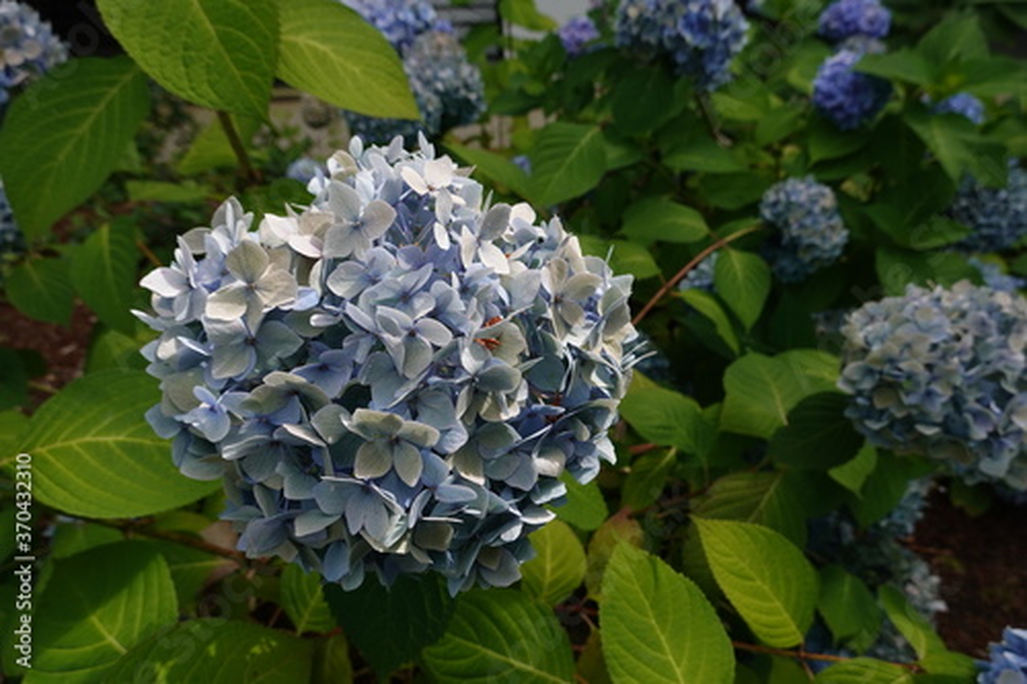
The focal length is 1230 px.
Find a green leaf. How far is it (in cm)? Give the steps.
Position in the image: (216, 656)
Endpoints: (118, 662), (313, 650)
Size in pixels = sqrt((313 - 118)**2 + (662 - 650)**2) = 195 px
Physical size ~ 7.2 cm
Depth = focal length * physical size / size in pixels = 1230 * 7.2 / 195 = 45.4 cm
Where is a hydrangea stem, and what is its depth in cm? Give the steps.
Position in the image: (687, 270)
Endpoints: (631, 321), (761, 226)
Size in pixels = sqrt((761 - 631)**2 + (321 - 226)**2) = 161 px
Physical size ~ 9.4 cm
Depth = focal length * physical size / size in pixels = 1230 * 9.4 / 161 = 71.8 cm
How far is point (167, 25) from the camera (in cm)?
47.8
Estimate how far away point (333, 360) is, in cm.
38.0
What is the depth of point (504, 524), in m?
0.402
